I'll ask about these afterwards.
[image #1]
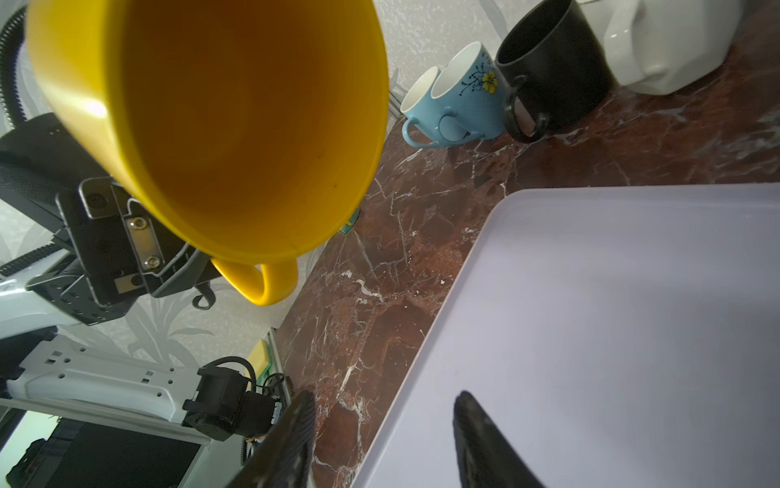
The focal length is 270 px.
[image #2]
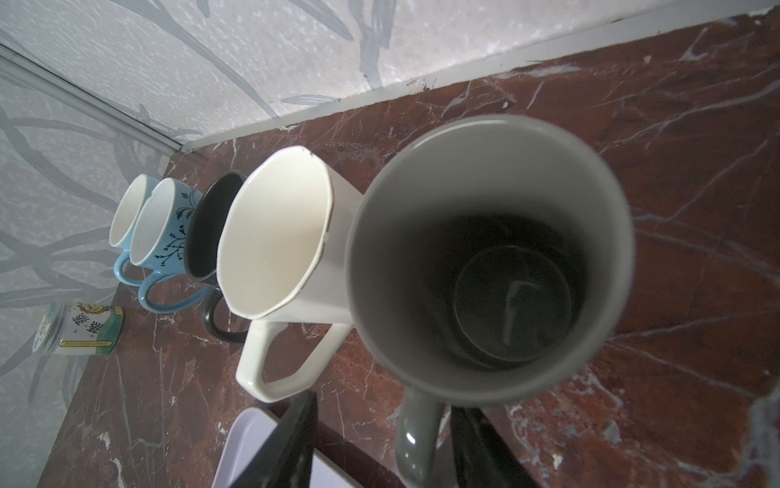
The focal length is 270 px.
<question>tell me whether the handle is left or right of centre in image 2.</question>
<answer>left</answer>
